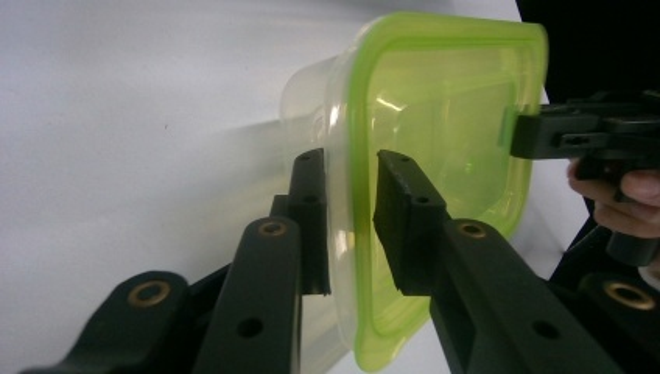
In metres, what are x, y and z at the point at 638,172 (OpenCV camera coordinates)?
(0.170, -0.008, 0.184)

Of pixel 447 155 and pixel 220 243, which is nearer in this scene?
pixel 220 243

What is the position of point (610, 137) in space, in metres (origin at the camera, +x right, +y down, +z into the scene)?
(0.147, -0.026, 0.176)

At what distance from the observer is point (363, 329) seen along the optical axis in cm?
11.8

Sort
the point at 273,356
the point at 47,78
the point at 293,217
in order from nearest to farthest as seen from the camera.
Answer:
the point at 273,356
the point at 293,217
the point at 47,78

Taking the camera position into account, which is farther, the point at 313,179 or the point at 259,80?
the point at 259,80

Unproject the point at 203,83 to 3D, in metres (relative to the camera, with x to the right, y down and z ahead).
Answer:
(-0.052, -0.042, 0.137)

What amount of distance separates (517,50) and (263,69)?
0.428 ft

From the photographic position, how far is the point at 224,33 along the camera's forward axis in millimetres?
148

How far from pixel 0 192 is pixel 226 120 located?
73 millimetres

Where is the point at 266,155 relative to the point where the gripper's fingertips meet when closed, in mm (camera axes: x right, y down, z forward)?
(-33, -10, 42)

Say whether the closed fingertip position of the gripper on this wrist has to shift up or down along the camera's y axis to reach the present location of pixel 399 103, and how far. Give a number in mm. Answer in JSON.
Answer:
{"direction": "up", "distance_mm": 33}

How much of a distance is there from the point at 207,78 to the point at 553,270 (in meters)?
0.368

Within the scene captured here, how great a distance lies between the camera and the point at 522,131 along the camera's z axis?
184 millimetres

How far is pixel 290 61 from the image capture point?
17.0 cm

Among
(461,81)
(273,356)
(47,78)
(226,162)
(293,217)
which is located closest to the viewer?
(273,356)

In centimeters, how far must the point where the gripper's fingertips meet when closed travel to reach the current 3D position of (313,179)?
1.7

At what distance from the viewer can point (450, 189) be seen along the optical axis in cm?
19.8

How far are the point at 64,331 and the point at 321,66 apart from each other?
0.153 metres

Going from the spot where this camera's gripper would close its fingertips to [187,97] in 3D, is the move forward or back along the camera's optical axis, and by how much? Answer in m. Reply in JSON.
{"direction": "forward", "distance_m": 0.024}

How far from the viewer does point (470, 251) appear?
68 millimetres

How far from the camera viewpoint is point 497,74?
175mm

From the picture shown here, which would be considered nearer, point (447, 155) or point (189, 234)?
point (189, 234)

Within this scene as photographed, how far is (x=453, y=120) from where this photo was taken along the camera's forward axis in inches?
6.94

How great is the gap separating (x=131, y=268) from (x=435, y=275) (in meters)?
0.092

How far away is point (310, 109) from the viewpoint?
6.30 inches
